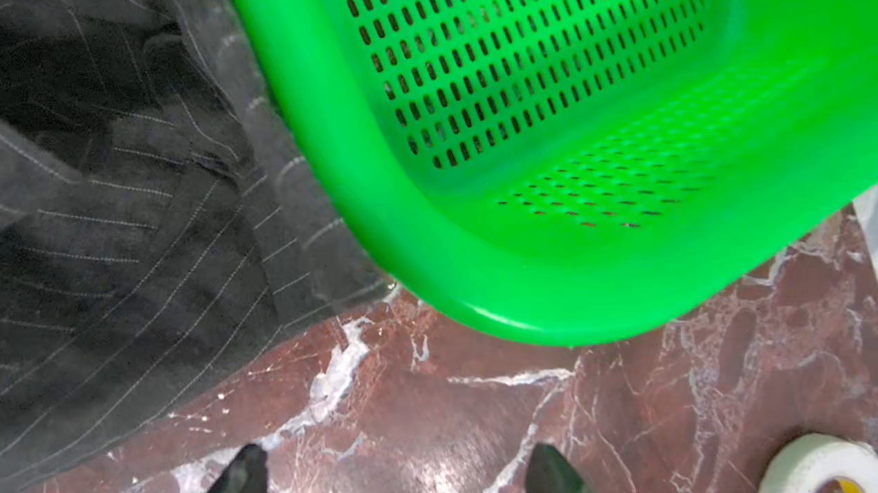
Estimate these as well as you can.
> How far apart sideways are the gripper tips and the green basket @ (600, 53), and in what direction? (in centimeters) Reply in plain English.
Probably 10.0cm right.
> If the hand keeps moving straight where it points, how far until the fingertips are level with the green basket @ (600, 53)? (in centimeters) Reply in plain English.
16.0cm ahead.
